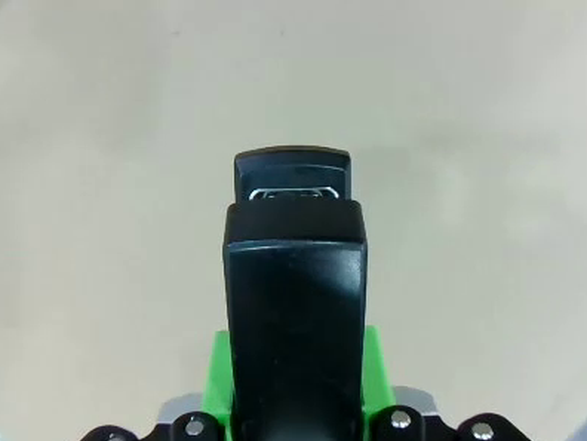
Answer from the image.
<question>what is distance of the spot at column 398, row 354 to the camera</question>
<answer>329 mm</answer>
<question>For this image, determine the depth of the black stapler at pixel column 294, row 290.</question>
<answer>107 mm</answer>
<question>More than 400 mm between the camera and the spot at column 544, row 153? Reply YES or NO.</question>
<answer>NO</answer>
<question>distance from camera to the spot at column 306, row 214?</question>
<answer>111 mm</answer>
